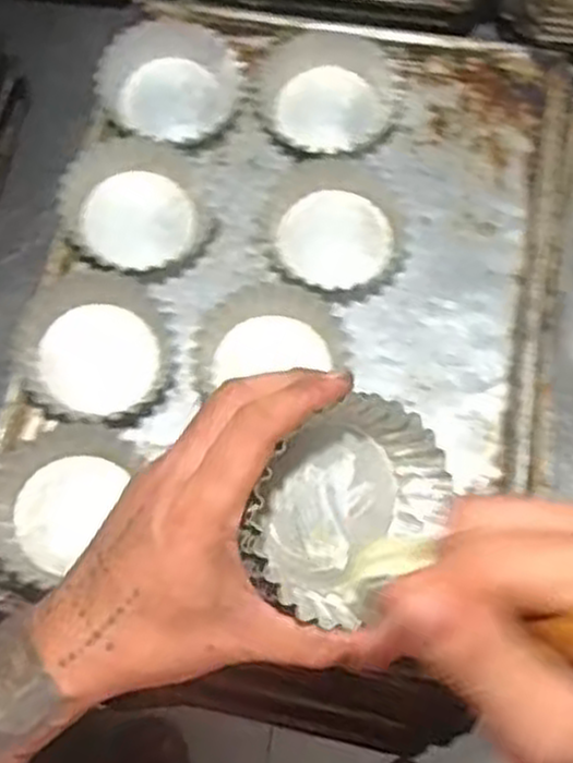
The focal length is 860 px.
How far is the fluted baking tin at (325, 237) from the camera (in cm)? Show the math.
Edges: (263, 229), (403, 229)
Actual span ≈ 9.7 cm
Span in pixels = 403 - 263 = 140 px
Depth = focal length × actual span / span in pixels = 860 × 9.7 / 140 = 59.6 cm
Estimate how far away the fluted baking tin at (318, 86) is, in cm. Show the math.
Edges: (257, 92), (395, 92)
Actual span ≈ 10.0 cm
Span in pixels = 395 - 257 = 138 px
Depth = focal length × actual span / span in pixels = 860 × 10.0 / 138 = 62.3 cm
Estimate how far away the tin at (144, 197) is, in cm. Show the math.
Edges: (59, 209), (209, 210)
Actual span ≈ 10.4 cm
Span in pixels = √((209 - 59)² + (210 - 209)²) = 150 px
Depth = focal length × actual span / span in pixels = 860 × 10.4 / 150 = 59.6 cm
